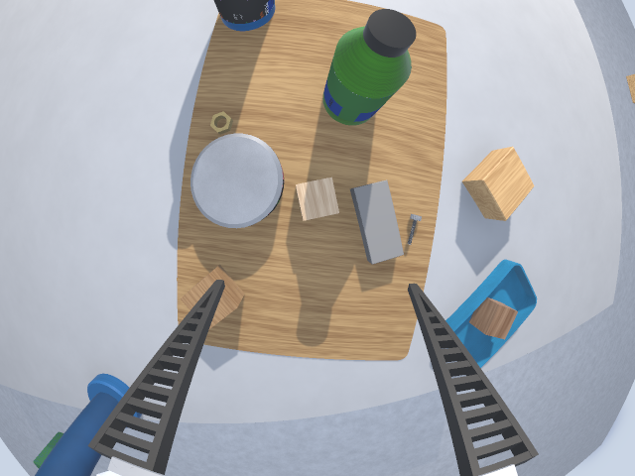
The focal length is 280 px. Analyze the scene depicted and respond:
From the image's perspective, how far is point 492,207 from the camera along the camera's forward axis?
261 mm

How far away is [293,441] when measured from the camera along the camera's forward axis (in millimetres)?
1302

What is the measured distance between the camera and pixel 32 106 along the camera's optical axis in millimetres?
223

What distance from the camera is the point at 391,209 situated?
26.1 cm

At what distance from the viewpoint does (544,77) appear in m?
0.274

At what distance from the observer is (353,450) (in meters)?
1.346

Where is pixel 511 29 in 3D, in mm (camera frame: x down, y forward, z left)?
(-307, 260, -285)

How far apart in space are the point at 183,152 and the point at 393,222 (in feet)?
0.736

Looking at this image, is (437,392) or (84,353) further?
(437,392)

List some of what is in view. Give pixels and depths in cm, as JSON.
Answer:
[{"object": "bottle", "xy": [369, 66], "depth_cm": 15.4}, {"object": "nut", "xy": [217, 119], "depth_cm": 25.1}, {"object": "bolt", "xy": [412, 231], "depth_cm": 27.9}, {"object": "block", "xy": [317, 198], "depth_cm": 24.2}, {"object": "can", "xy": [236, 180], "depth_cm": 23.2}]

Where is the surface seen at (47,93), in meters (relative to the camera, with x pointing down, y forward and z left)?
(-0.203, 0.224, 0.380)

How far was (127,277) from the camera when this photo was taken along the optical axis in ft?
0.888

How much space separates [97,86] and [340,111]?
30.0 cm

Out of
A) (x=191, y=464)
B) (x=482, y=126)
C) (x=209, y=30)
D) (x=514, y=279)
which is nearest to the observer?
(x=209, y=30)

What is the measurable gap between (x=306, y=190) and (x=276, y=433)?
5.096ft

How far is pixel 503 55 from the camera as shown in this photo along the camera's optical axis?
26.6cm

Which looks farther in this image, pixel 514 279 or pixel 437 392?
pixel 437 392

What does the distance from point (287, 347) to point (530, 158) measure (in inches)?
15.36
